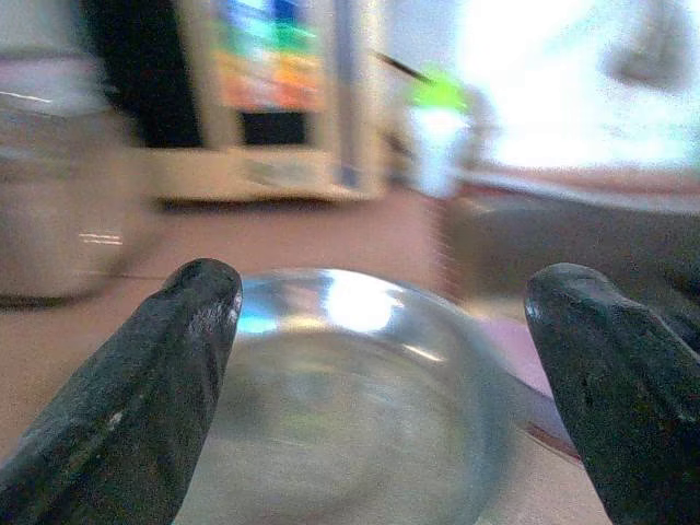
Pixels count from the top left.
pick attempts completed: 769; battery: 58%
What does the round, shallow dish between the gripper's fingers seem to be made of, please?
It seems to be made of shiny metal, such as steel.
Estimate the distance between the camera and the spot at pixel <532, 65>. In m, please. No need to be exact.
~0.48 meters
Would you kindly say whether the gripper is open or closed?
The gripper is open, with its two fingers spread apart.
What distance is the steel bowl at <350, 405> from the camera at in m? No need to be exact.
~0.21 meters
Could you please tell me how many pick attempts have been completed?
769 pick attempts
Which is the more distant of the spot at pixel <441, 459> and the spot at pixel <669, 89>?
the spot at pixel <669, 89>
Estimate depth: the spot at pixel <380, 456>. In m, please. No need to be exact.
~0.18 meters
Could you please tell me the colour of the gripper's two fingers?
The gripper's fingers are black.
